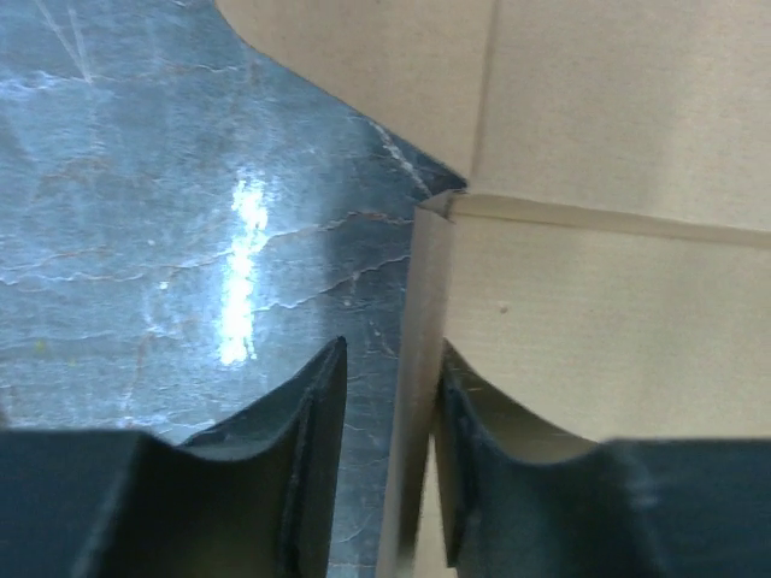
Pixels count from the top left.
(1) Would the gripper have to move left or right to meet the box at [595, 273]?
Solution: right
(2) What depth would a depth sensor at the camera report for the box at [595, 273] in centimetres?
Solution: 16.0
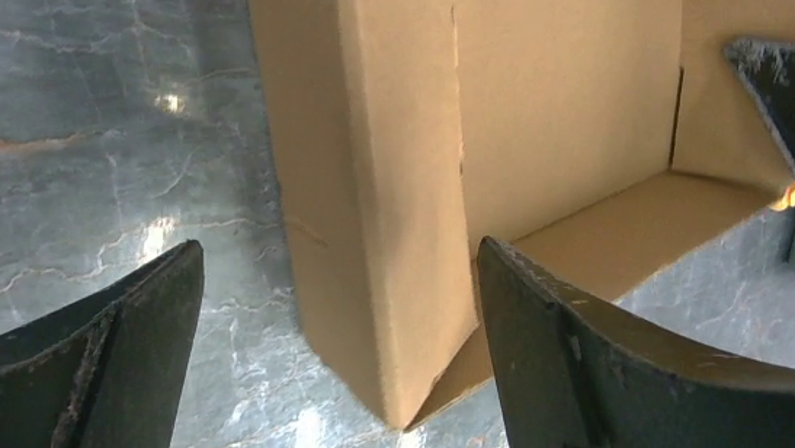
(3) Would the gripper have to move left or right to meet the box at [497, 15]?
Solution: right
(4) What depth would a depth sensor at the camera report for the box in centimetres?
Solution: 23.6
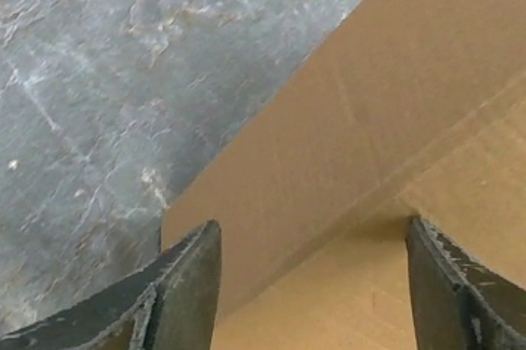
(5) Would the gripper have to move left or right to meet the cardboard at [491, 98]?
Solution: right
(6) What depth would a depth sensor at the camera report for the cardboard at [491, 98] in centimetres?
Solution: 12.7
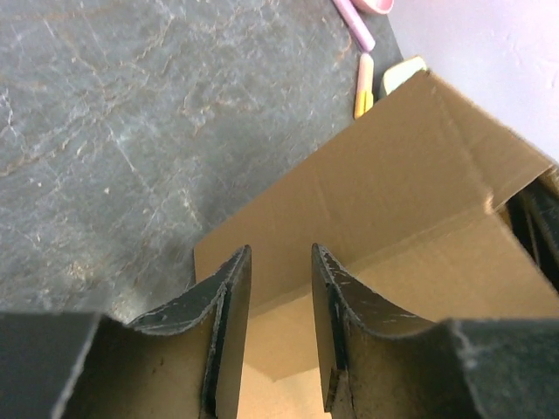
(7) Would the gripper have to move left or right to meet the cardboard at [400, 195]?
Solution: right
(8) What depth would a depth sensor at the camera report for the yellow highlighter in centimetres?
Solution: 44.2
